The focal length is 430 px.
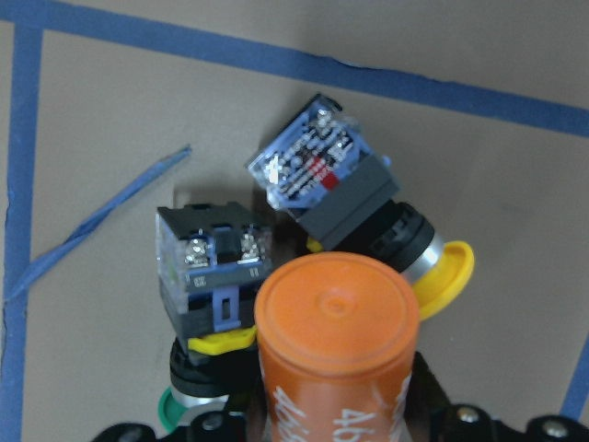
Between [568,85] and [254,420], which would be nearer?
[254,420]

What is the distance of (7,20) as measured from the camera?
0.14 meters

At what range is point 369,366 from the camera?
94 mm

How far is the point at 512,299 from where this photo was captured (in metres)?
0.17

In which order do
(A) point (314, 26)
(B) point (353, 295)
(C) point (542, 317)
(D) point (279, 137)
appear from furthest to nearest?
(C) point (542, 317) → (A) point (314, 26) → (D) point (279, 137) → (B) point (353, 295)

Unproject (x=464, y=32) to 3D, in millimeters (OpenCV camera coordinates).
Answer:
(59, -67, 151)

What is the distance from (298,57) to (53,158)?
3.80 inches

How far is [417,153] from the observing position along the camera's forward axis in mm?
160

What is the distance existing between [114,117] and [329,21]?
3.29 inches

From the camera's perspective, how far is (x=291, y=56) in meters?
0.15

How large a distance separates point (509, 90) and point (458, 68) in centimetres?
2.1

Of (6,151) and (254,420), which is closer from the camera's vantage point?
(254,420)

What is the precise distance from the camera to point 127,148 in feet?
0.51

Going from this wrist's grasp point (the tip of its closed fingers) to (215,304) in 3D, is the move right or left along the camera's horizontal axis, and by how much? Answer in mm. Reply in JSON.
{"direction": "left", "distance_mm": 37}

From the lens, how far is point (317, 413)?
0.10m

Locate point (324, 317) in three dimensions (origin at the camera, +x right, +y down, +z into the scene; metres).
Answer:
(0.007, 0.023, 0.103)

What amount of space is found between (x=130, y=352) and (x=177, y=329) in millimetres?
54

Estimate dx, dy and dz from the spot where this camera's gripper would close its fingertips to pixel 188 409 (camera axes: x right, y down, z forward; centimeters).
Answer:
(-4.9, 0.5, -1.7)

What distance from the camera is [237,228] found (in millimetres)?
132

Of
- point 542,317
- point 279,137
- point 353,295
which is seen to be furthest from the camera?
point 542,317

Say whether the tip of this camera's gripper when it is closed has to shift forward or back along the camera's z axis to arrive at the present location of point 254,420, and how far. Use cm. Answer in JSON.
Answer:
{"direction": "back", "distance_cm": 4.7}

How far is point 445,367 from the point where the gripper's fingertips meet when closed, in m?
0.06

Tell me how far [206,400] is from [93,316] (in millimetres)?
63

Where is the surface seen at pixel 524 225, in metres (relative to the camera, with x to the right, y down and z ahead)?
(0.089, 0.001, 0.168)

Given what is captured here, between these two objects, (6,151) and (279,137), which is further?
(6,151)

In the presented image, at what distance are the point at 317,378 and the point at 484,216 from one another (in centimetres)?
10.6

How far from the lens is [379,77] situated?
15.4cm
